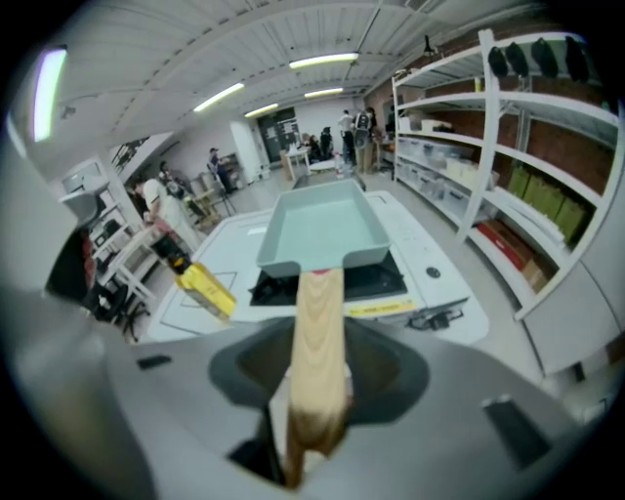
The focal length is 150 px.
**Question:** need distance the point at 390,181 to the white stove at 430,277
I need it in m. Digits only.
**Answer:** 3.26

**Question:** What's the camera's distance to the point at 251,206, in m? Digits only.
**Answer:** 3.17

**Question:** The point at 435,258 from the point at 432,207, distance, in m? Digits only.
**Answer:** 2.24

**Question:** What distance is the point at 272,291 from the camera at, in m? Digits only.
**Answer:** 0.20

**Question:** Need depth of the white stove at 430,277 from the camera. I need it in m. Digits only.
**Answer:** 0.17

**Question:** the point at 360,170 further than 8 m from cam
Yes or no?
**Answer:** No.

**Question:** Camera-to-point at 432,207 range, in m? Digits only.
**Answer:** 1.76

